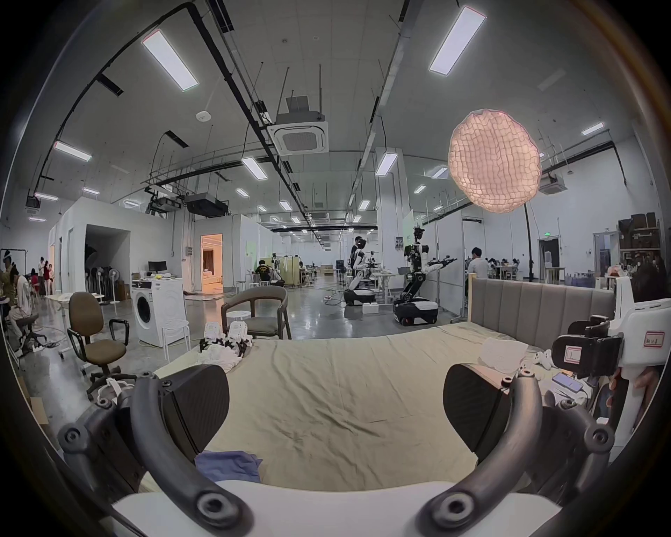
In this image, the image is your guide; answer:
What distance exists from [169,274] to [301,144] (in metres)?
3.15

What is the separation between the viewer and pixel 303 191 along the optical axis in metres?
8.38

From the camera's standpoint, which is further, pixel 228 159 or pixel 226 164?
pixel 228 159

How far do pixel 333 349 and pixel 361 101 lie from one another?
5661 mm

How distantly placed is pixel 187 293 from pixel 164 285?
530.6 cm

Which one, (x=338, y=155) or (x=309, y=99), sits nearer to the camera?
(x=309, y=99)

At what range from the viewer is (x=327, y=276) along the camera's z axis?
26.219 ft

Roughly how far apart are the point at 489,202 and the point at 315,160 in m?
6.92

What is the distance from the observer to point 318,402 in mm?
600

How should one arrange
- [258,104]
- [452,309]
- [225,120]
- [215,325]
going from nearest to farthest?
[215,325] → [452,309] → [258,104] → [225,120]

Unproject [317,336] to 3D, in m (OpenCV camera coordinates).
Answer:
(-0.274, 0.969, 2.726)

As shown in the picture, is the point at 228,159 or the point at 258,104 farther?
the point at 228,159

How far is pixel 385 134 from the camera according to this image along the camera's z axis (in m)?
5.34

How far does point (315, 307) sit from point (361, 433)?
13.814ft

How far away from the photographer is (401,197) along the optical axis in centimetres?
633.1

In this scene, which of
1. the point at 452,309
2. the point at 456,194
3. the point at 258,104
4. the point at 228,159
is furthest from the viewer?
the point at 456,194

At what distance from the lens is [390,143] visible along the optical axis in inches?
228.05

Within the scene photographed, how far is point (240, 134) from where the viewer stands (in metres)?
4.71

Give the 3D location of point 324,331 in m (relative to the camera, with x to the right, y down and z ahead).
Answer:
(-0.180, 0.956, 2.937)

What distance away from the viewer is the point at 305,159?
22.180 feet

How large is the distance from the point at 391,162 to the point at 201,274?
749.7 centimetres

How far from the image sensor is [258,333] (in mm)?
1491

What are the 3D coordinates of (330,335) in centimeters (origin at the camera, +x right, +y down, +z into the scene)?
(-7.8, 95.5, 272.4)
